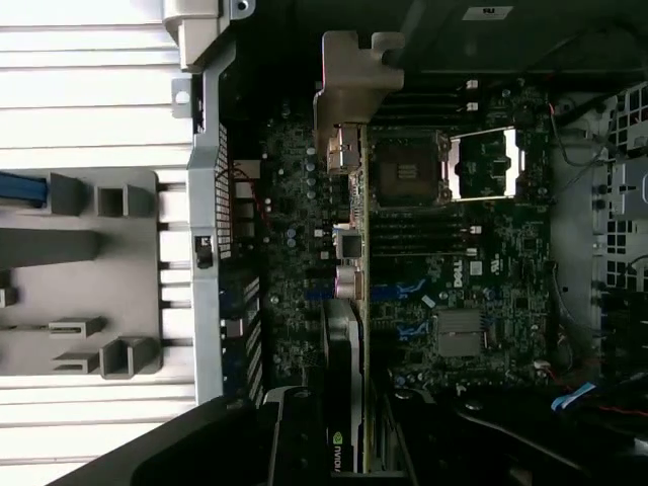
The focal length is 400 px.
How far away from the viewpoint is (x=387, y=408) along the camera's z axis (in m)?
0.104

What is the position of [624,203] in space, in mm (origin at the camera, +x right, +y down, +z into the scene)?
(237, -35, 310)

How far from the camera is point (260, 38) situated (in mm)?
298

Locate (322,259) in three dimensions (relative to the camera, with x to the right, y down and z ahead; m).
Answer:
(0.000, 0.011, 0.386)

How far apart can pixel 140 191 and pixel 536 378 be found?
43.4 cm

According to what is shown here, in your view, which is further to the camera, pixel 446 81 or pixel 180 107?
pixel 446 81

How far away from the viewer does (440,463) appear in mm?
76

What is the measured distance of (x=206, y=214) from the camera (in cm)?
23.6

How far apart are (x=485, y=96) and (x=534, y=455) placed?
367 millimetres

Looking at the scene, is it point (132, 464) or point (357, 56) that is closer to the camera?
point (132, 464)

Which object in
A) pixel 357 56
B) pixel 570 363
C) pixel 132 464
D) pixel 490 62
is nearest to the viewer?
pixel 132 464

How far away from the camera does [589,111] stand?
1.330 feet

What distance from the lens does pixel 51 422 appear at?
41.1 centimetres

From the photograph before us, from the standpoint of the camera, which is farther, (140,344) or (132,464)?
(140,344)

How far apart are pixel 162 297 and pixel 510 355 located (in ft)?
1.170

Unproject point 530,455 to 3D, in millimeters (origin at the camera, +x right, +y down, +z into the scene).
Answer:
(44, 44, 84)

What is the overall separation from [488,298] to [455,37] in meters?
0.236

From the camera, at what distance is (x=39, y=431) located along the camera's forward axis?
1.348ft

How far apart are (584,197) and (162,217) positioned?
1.414 ft

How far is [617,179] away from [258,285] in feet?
1.039

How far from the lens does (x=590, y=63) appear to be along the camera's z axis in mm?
361

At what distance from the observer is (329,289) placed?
38.8 centimetres

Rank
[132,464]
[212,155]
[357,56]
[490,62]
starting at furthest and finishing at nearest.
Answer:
1. [490,62]
2. [212,155]
3. [357,56]
4. [132,464]
